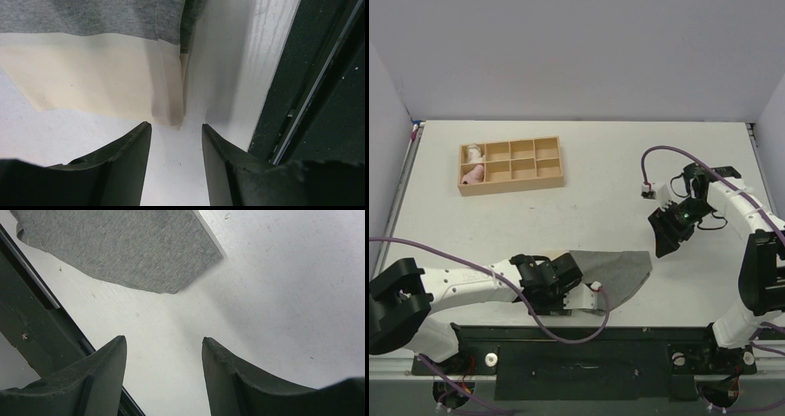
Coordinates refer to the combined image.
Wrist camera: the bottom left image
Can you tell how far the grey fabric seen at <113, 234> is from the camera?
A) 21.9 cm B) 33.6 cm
A
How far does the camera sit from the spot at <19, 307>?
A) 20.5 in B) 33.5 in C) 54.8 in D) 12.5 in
D
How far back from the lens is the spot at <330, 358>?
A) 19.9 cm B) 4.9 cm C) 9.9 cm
A
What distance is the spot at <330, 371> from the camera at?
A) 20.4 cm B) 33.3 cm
A
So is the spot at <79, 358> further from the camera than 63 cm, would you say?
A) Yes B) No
B
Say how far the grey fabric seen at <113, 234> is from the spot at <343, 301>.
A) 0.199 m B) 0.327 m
A
